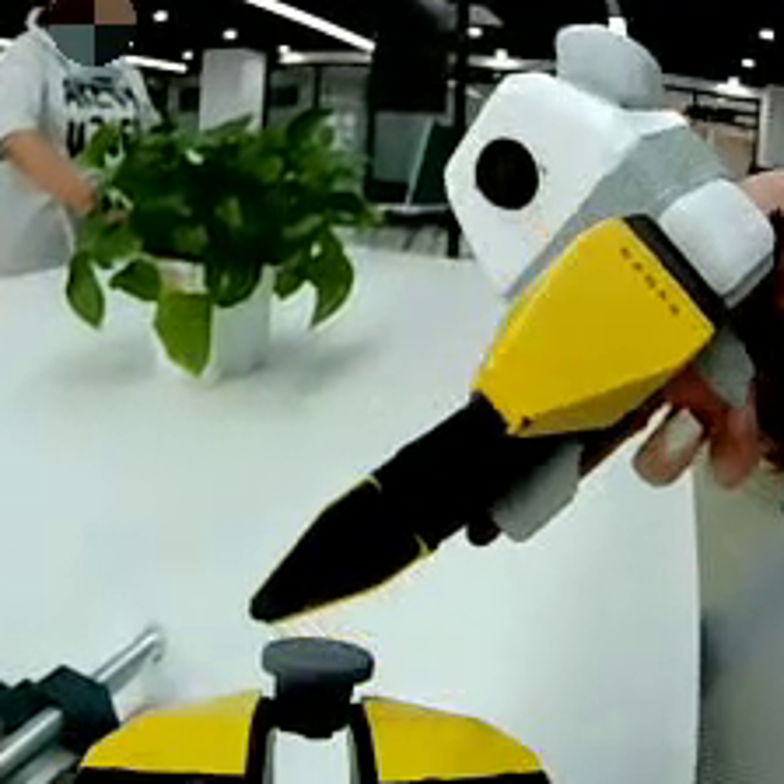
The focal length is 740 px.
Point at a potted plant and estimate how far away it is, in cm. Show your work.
Location: (218, 218)
Opposite edges: (211, 131), (228, 375)
Size in the image = sqrt((228 - 211)^2 + (375 - 131)^2) = 245 px
Physical size ≈ 25.7 cm
Distance from the camera = focal length * physical size / size in the image = 740 * 25.7 / 245 = 77.6 cm
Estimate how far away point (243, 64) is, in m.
5.073
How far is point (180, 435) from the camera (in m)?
0.649
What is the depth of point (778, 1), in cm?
393.1
